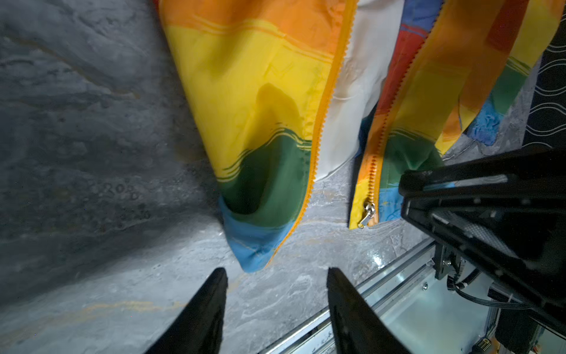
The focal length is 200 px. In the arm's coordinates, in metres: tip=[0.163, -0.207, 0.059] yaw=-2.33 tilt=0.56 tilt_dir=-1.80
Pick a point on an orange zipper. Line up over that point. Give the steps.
Orange zipper: at (331, 81)
Spot straight below the gripper: (253, 250)
Error right in the image ≈ 0.066 m
Error up in the image ≈ 0.097 m
Image right, in the arm's axes = (cos(yaw), sin(yaw)) = (cos(-2.33), sin(-2.33)) = (-0.688, -0.725)
Image up, in the arm's axes = (-sin(yaw), cos(yaw)) = (0.725, -0.688)
Move = error right × image right + error up × image up = 0.066 × (-0.688, -0.725) + 0.097 × (0.725, -0.688) = (0.025, -0.115) m
New position = tip + move = (0.163, -0.207) + (0.025, -0.115) = (0.188, -0.322) m
Distance to move = √(0.025² + (-0.115)²) = 0.118 m
Lined up already (within 0.02 m)? 0.118 ≥ 0.02, so no
